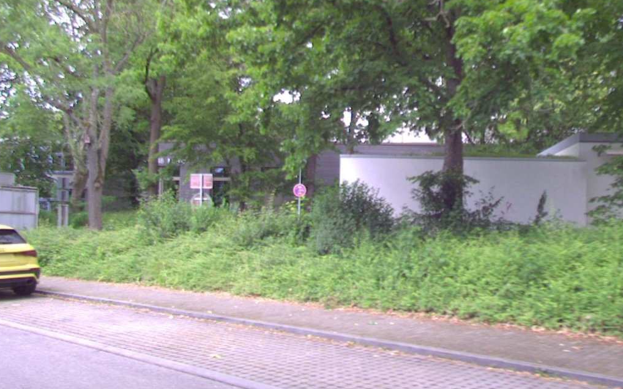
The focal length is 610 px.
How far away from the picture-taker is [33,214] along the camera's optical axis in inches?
918

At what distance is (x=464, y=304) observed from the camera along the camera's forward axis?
8326 millimetres

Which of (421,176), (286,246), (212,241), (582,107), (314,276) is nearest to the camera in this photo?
(314,276)

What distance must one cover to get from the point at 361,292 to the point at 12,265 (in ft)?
21.8

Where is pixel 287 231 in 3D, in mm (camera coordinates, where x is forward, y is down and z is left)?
(13831, 804, 512)

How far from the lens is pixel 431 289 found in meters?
9.09

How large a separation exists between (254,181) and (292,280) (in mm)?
21794

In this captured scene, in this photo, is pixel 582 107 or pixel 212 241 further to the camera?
pixel 582 107

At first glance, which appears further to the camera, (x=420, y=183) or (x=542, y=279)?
(x=420, y=183)

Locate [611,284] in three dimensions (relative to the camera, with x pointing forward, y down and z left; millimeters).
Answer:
(7283, 1089, -3750)

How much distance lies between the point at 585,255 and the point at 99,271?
11.2 meters

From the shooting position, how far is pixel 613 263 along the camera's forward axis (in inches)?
306

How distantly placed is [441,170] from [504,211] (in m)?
3.17

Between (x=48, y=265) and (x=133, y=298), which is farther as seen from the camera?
(x=48, y=265)

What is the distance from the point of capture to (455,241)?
1016 cm

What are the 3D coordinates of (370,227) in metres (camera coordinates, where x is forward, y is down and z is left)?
(13.02, 0.68, -1.28)

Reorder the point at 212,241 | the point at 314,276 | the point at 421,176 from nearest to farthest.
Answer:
the point at 314,276
the point at 212,241
the point at 421,176

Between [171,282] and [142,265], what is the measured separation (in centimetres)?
179

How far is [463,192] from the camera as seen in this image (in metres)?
13.3

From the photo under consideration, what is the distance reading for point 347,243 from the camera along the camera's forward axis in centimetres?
1208

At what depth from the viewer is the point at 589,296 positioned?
7401mm

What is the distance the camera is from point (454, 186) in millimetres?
13798

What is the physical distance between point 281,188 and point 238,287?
71.8 ft
